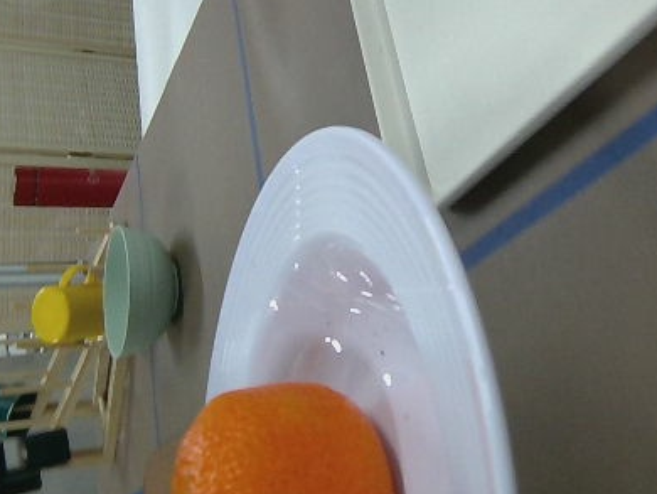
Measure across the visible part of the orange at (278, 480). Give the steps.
Actual size ~ 6.1 cm
Opposite edges: (172, 480), (395, 480)
Apparent size = 395 - 172 = 223 px
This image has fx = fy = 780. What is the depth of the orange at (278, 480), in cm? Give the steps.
Distance = focal length * actual size / apparent size = 780 * 6.1 / 223 = 21.3 cm
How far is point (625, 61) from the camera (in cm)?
29.0
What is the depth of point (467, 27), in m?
0.375
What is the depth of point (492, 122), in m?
0.354
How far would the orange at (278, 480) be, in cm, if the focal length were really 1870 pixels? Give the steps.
Distance = focal length * actual size / apparent size = 1870 * 6.1 / 223 = 51.2 cm
